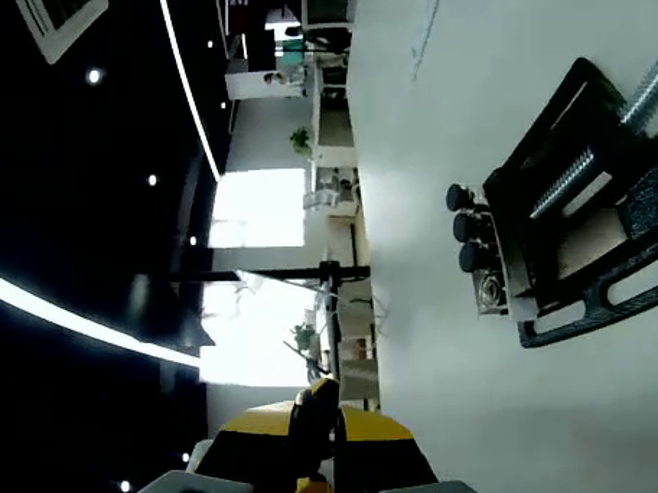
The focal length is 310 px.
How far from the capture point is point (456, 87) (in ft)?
0.843

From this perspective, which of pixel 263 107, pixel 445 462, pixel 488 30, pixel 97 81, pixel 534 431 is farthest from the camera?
pixel 263 107

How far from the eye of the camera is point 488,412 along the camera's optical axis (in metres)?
0.213

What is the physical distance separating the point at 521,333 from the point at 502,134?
0.148 m

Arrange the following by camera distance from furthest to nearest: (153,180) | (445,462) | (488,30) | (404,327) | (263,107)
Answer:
(263,107) → (153,180) → (404,327) → (445,462) → (488,30)

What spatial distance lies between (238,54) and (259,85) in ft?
2.646

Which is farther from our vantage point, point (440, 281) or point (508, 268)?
point (440, 281)

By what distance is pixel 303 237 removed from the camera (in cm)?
464.4

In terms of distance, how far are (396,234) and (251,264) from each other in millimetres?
4202

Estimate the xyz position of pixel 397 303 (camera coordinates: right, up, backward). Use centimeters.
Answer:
(12.1, -9.9, -52.1)

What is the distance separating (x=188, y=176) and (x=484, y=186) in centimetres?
438.5

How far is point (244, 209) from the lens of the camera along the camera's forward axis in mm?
4616

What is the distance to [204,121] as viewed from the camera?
13.096 ft

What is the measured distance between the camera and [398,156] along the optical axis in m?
0.473

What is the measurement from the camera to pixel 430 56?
0.297 m

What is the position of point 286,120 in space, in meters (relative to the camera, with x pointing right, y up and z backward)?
(-0.720, 2.229, -5.020)

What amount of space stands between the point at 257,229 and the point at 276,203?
1.643 ft

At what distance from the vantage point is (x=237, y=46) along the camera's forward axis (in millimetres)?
3817

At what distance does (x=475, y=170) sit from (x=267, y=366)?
163.60 inches

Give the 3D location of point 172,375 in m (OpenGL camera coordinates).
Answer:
(-2.034, -1.693, -3.368)

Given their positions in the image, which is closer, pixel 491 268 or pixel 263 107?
pixel 491 268

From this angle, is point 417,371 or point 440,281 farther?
point 417,371

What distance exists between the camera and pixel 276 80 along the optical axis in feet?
11.483
